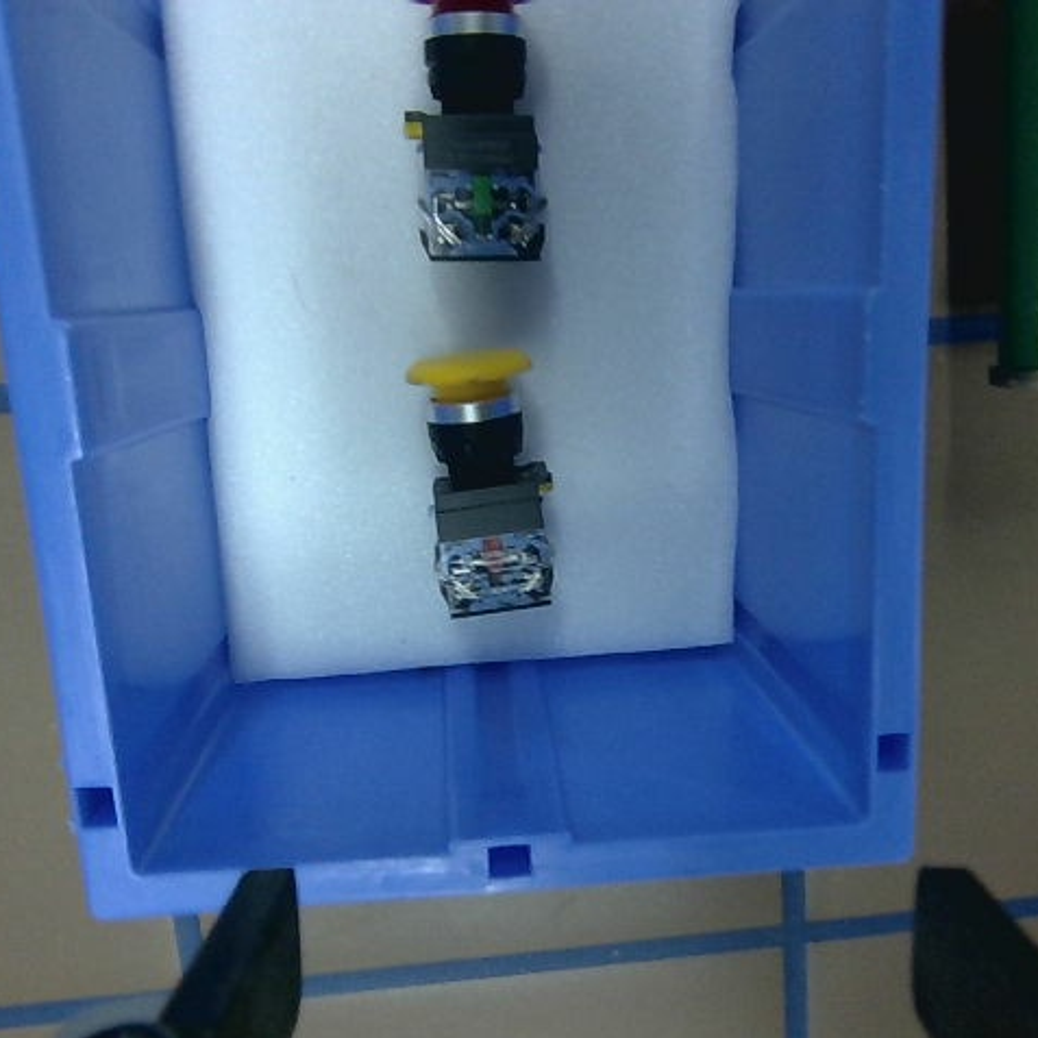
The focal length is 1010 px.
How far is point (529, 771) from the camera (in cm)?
28.1
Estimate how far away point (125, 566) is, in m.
0.255
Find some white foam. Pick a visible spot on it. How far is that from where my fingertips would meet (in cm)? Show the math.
Where the fingertips would meet: pixel (615, 888), depth ≈ 16.0 cm
White foam: pixel (320, 294), depth ≈ 32.2 cm
Ahead = object depth - fingertip depth = 32.2 - 16.0 = 16.2 cm
Right of the fingertips ≈ -8.1 cm
Down from the fingertips ≈ -13.1 cm
Total distance = √(ahead² + right² + down²) = √(16.2² + (-8.1)² + (-13.1)²) = 22.4 cm
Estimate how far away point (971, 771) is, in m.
0.404
